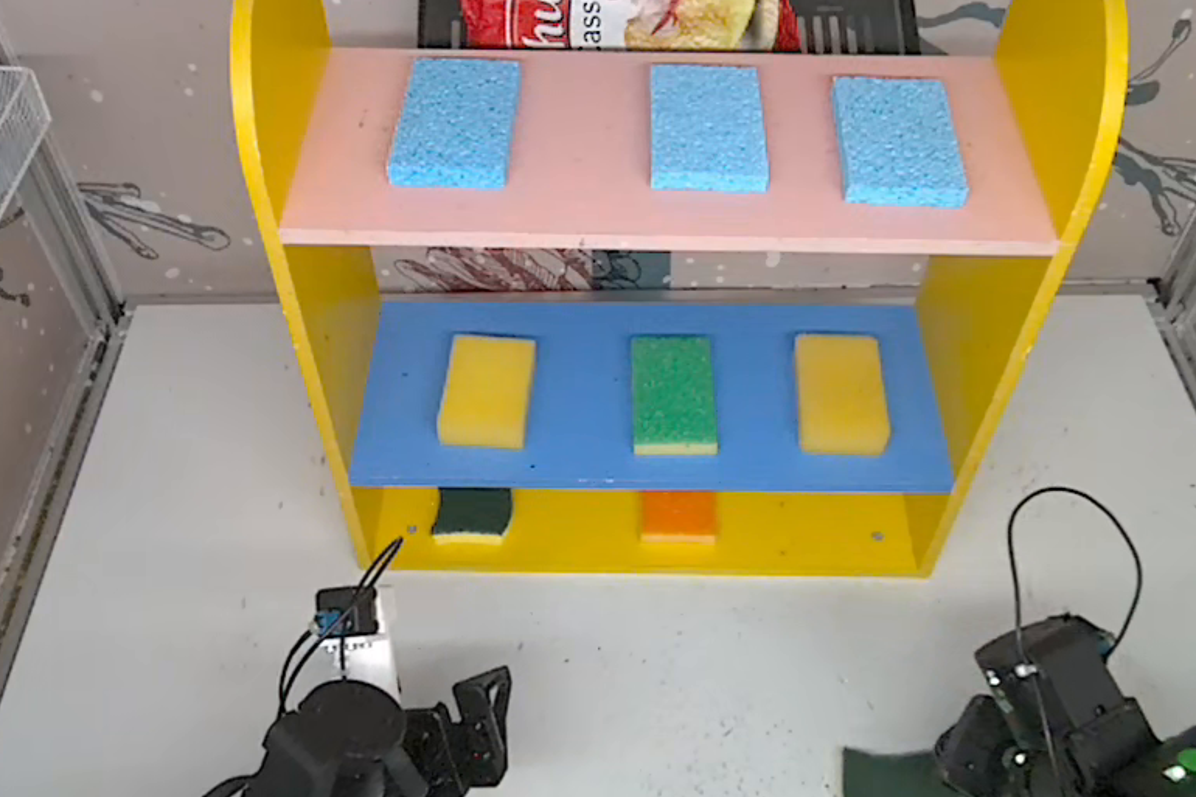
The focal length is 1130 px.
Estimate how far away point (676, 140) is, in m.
0.742
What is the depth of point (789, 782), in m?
0.892
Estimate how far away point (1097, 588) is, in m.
1.005
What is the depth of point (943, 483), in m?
0.908
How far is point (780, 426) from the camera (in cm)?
93.7
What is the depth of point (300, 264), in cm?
73.6
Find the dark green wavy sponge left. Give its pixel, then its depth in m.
(460, 508), 1.027 m
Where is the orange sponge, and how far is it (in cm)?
(668, 516), 102.5 cm
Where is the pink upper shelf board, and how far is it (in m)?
(581, 177), 0.740 m
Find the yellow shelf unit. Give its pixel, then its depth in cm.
(586, 313), 127.1 cm
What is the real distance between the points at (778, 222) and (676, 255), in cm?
53.2
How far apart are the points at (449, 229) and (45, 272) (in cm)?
67.3
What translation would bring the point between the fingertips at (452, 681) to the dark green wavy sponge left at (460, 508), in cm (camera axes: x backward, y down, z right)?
-21.9, -10.1, -1.8
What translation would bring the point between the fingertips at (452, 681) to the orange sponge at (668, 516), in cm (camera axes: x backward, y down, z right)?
-21.8, -9.4, 17.1
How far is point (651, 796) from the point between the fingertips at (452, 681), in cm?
19.8
